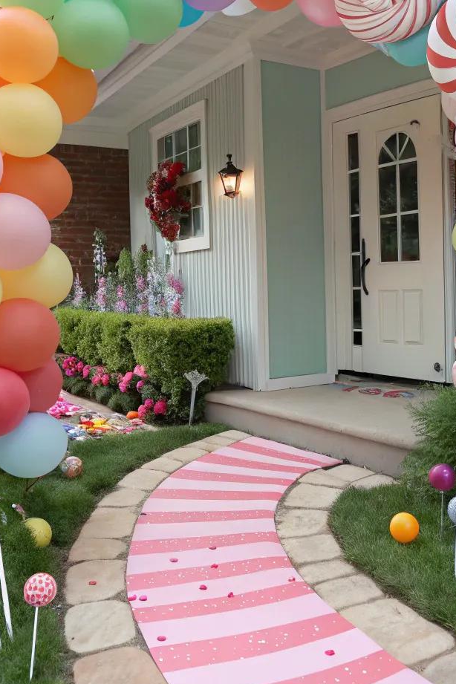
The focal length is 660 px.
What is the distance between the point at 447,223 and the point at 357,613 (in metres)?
3.01

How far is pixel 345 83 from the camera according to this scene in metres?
5.15

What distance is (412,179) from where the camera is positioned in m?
4.73

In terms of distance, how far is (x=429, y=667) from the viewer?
77.5 inches

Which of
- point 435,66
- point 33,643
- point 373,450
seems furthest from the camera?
point 373,450

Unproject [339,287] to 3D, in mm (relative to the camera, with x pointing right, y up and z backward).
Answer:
(933, 462, -5430)

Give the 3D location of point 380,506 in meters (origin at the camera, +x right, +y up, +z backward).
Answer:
(0.70, -0.75, -3.08)

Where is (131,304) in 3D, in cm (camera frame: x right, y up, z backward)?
(-103, 42, -711)

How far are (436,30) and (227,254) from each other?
3.24 metres

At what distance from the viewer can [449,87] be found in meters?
2.53

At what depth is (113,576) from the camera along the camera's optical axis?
265 centimetres

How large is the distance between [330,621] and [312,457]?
182 cm

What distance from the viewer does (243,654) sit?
210 cm

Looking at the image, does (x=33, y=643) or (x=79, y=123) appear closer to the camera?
(x=33, y=643)

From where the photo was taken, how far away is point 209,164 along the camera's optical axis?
581 cm

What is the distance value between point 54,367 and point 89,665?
1.04 meters

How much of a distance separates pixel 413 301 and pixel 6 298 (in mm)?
3249

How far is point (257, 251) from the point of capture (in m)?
5.14

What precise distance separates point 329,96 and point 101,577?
4.19 metres

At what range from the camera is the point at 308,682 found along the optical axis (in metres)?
1.94

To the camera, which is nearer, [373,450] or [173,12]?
[173,12]

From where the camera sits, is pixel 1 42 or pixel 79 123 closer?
pixel 1 42

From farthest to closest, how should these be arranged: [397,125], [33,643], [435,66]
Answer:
[397,125], [435,66], [33,643]
